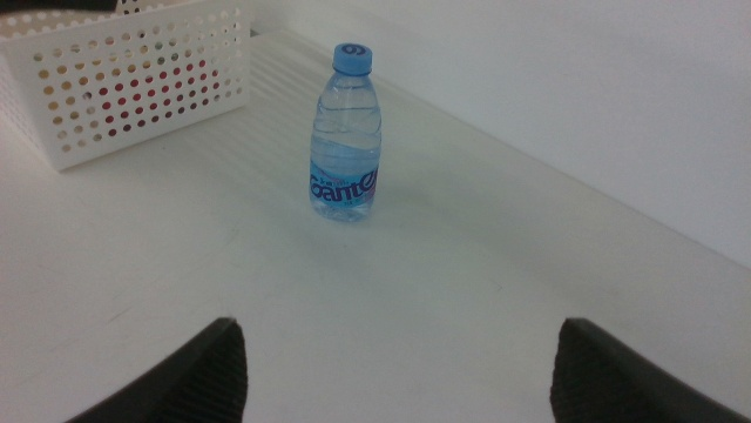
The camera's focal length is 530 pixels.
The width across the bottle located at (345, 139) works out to 5.9 centimeters.
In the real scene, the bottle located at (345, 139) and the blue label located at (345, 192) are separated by 5.4 centimeters, point to point.
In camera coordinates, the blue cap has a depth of 41.7 centimeters.
